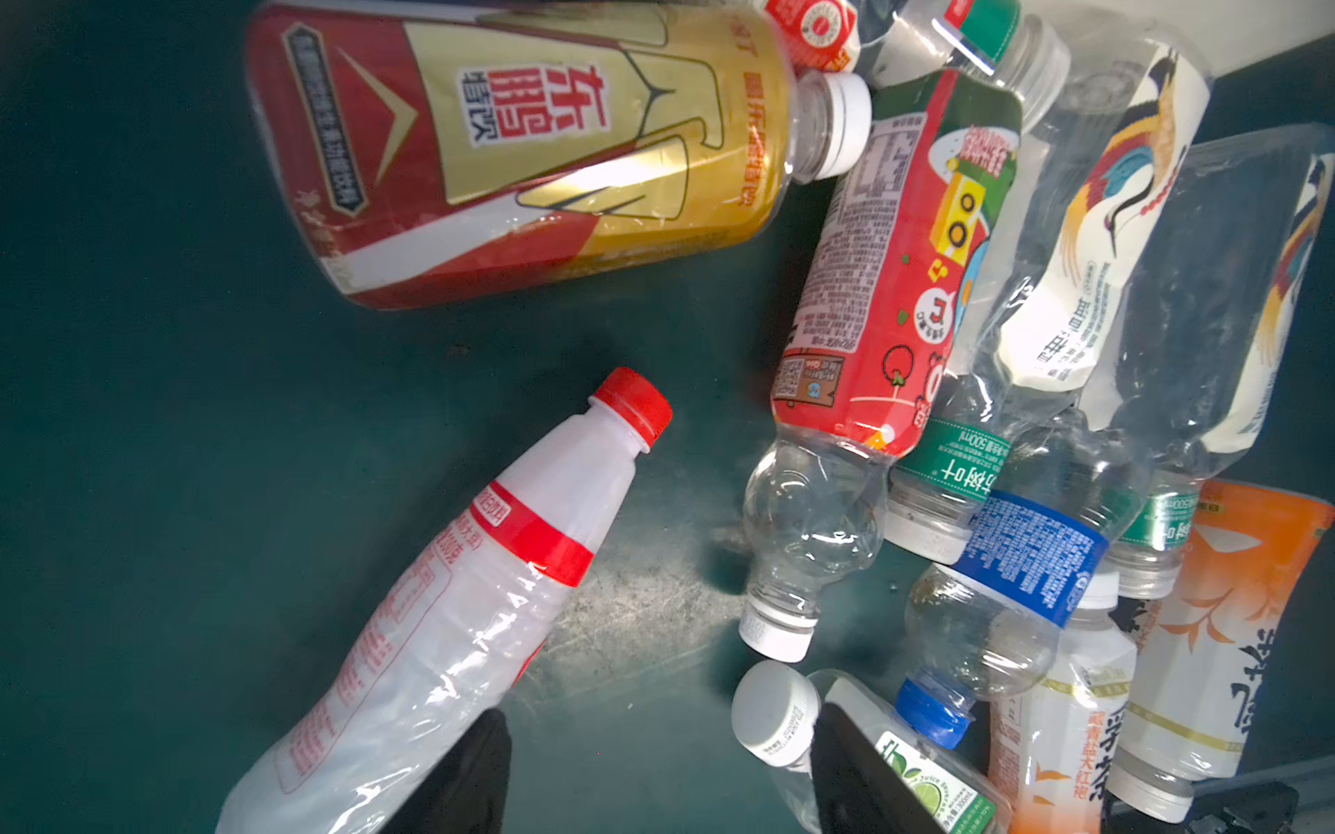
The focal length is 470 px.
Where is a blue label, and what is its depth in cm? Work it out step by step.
Pixel: (1031, 554)
Edge pixels: (1007, 596), (1053, 511)
Span in pixels = √((1053 - 1007)² + (596 - 511)²) = 97 px
Physical span ≈ 4.1 cm
Depth = focal length · physical span / span in pixels = 470 · 4.1 / 97 = 19.9 cm
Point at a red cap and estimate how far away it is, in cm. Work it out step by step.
Pixel: (628, 395)
Edge pixels: (606, 378), (665, 427)
Span in pixels = √((665 - 606)² + (427 - 378)²) = 77 px
Physical span ≈ 2.9 cm
Depth = focal length · physical span / span in pixels = 470 · 2.9 / 77 = 17.7 cm
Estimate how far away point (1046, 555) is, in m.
0.206
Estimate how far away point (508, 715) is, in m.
0.215
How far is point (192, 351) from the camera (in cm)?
16.5
